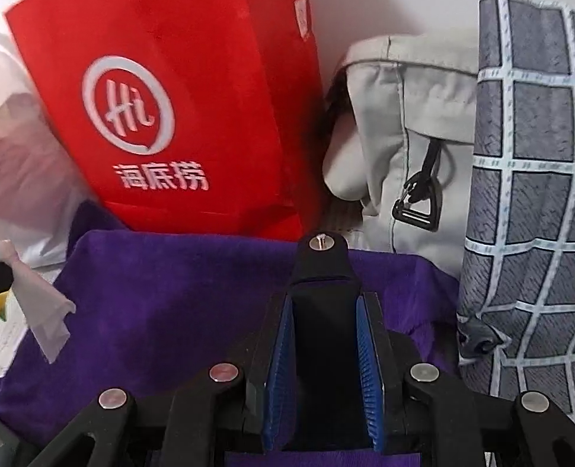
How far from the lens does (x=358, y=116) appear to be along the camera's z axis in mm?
227

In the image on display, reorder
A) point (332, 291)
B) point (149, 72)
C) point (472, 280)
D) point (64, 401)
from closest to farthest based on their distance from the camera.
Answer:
point (332, 291) < point (472, 280) < point (149, 72) < point (64, 401)

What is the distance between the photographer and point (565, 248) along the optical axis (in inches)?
5.98

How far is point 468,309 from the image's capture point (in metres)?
0.179

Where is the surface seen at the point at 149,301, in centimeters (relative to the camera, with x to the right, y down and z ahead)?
(-12.2, 6.1, 30.4)

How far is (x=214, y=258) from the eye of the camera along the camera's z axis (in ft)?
0.980

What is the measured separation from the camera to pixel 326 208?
329 millimetres

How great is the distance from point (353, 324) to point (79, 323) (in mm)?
287

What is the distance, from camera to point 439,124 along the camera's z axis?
0.654 feet

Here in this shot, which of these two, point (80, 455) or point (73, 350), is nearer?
point (80, 455)

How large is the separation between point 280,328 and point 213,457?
46mm

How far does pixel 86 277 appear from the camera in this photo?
31.9 centimetres

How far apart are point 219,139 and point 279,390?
197 millimetres

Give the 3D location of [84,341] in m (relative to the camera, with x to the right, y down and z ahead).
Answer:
(-0.185, 0.099, 0.284)

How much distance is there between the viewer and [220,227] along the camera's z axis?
1.012ft

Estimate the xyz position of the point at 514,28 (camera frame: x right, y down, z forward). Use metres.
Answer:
(0.104, -0.095, 0.127)

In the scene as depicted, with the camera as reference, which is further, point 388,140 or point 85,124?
point 85,124

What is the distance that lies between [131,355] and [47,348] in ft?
0.313

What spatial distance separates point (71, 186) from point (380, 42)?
13.31 inches

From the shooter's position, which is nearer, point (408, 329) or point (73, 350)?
point (408, 329)

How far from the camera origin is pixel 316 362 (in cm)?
11.6

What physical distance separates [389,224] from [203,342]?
16.7cm

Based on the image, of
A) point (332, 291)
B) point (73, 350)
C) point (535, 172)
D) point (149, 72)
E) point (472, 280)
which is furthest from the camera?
point (73, 350)
